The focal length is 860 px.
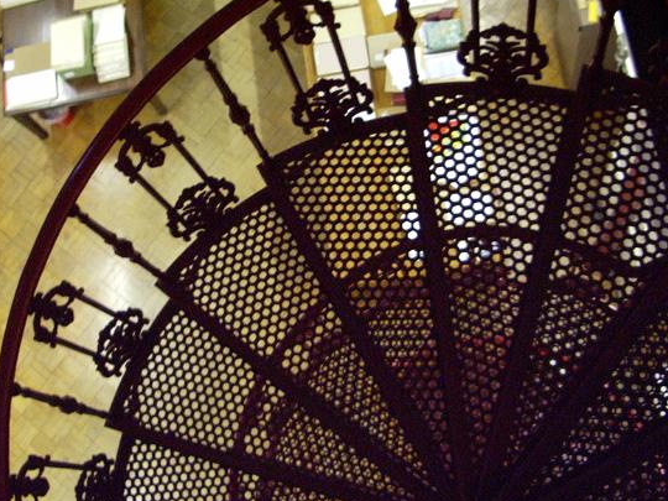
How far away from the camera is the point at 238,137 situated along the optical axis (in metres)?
7.18

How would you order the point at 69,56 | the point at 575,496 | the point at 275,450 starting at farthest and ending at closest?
the point at 69,56 → the point at 275,450 → the point at 575,496

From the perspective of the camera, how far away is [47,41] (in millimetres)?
7005

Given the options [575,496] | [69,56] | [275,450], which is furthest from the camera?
[69,56]

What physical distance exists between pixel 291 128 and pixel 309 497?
4.33 m

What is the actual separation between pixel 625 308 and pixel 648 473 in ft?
1.77

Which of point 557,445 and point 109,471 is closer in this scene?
point 557,445

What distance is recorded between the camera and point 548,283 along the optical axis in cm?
299

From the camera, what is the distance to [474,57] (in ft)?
9.76

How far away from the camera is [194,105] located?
289 inches

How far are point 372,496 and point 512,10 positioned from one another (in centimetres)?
531

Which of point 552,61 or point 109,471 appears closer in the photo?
point 109,471

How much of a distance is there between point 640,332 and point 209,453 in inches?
60.2

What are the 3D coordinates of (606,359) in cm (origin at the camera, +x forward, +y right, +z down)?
(270, 85, 34)

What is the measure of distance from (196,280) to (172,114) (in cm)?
439

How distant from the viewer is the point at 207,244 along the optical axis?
326cm

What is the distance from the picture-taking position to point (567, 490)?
2.68 m

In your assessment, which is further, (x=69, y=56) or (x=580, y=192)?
(x=69, y=56)

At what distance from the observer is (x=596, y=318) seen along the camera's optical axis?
9.79 feet

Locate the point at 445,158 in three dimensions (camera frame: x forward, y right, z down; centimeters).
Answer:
(309, 41, -33)

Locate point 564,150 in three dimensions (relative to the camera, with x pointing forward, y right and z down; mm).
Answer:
(2814, 762, -331)

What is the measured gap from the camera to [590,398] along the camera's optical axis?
2.73 metres

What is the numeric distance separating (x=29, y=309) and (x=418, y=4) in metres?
4.41
